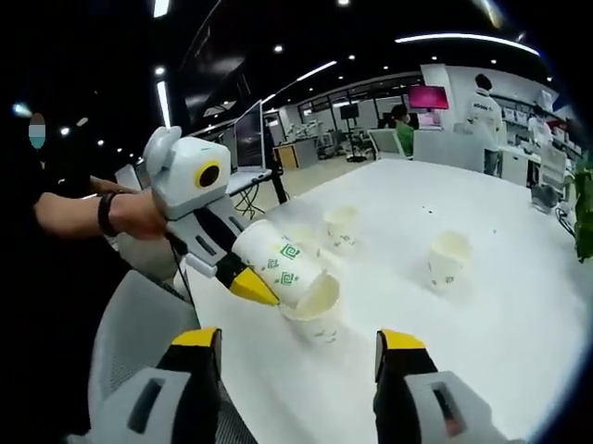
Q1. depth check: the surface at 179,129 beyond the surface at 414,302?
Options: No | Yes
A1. No

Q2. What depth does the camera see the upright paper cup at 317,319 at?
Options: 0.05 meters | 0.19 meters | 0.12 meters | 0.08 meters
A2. 0.19 meters

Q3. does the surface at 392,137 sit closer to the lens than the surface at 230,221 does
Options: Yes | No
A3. No

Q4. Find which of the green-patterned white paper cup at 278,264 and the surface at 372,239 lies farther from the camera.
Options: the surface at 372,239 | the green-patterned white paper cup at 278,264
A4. the surface at 372,239

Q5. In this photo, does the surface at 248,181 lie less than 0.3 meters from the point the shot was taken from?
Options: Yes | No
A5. No

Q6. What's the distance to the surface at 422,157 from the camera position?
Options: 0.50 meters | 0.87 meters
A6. 0.87 meters

